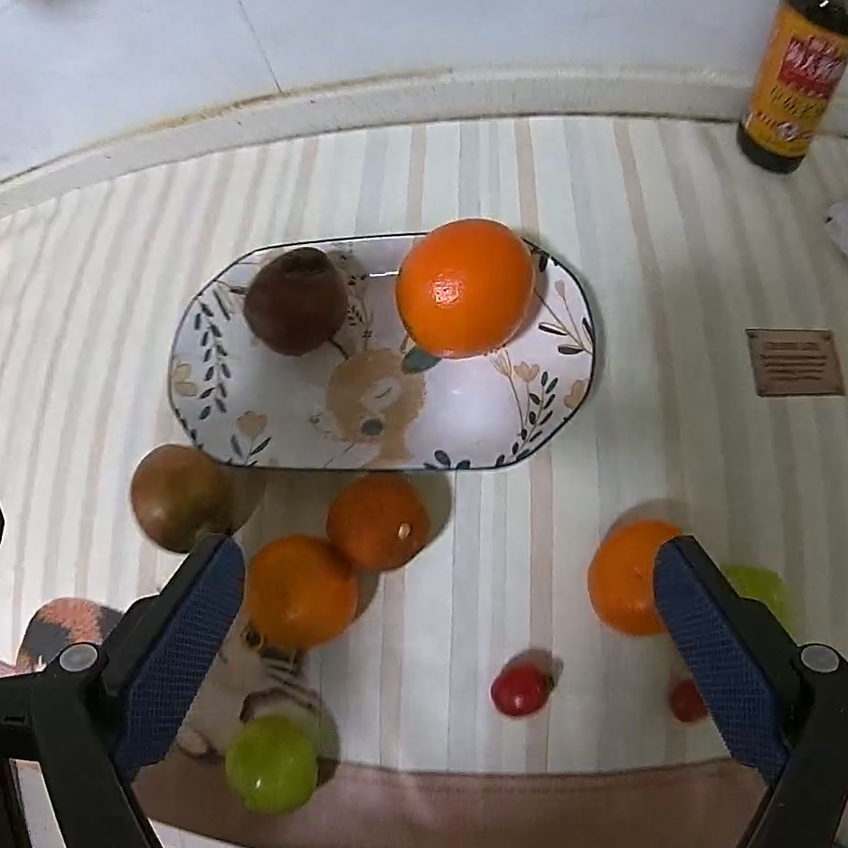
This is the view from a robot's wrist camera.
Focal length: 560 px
<question>Which side of the image has the reddish apple in it, left or right? Format: JSON</question>
<answer>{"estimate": "left"}</answer>
<question>Someone sees this photo directly on a screen. Which half, right or left, should they look at to find the reddish apple? Format: JSON</question>
<answer>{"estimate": "left"}</answer>
<question>Turning the picture 90 degrees anticlockwise into portrait, which half would hold the small brown card at <796, 362>, the top or bottom? Format: JSON</question>
<answer>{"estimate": "top"}</answer>
<question>Taking horizontal pixel position as a number rising toward the right, does the large orange at <465, 286> score higher than the dark sauce bottle at <805, 46>? Format: JSON</question>
<answer>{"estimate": "no"}</answer>
<question>To move the small brown card at <796, 362> to the centre of the picture, should it be slid left or right? Format: JSON</question>
<answer>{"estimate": "left"}</answer>
